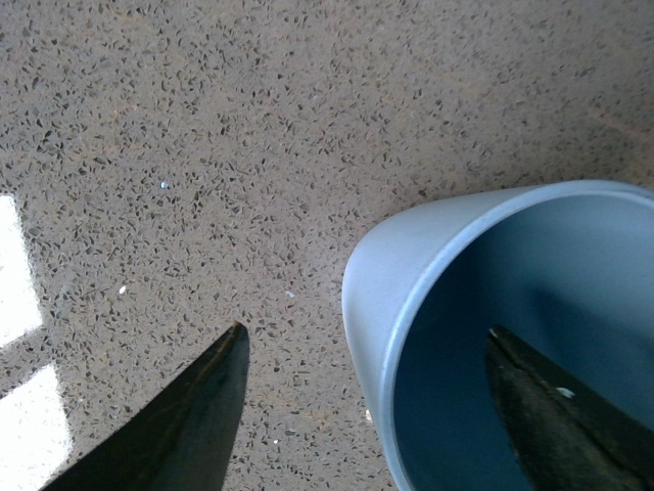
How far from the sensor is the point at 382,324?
0.081 m

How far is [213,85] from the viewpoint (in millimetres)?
163

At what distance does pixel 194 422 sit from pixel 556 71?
0.204 meters

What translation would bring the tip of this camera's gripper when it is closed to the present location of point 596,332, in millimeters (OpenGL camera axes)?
(69, -2, -15)

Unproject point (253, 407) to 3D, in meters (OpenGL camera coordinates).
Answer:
(-0.032, -0.068, -0.177)

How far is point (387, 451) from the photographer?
7.5 centimetres

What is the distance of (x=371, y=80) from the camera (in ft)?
0.565

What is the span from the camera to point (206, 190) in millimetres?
166

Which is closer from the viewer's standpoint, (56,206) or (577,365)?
(577,365)

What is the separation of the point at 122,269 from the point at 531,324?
157mm

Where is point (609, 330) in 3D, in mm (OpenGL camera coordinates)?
(79, -22, -112)

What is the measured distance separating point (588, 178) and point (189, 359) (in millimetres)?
198

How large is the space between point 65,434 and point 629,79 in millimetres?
295

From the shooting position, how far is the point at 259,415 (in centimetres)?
17.8

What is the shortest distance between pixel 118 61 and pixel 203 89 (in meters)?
0.034

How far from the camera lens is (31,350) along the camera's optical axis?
16.2cm

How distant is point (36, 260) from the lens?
6.27 inches

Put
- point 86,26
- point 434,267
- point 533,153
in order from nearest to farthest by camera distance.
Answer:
point 434,267 < point 86,26 < point 533,153

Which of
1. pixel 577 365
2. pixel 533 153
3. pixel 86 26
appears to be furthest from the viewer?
pixel 533 153

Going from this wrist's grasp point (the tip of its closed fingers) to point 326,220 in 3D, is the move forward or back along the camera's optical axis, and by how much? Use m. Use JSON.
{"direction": "forward", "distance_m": 0.073}

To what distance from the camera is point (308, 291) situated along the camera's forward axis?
17.6cm

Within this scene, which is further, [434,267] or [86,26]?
[86,26]

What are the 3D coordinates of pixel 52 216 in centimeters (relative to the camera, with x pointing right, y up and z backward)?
(-10.8, 1.4, -15.9)

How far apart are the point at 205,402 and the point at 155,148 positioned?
4.76 inches

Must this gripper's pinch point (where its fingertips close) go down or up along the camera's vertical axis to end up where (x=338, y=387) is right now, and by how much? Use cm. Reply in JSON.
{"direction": "down", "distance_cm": 3.9}

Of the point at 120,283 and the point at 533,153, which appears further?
the point at 533,153

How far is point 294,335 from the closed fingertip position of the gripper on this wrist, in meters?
0.080
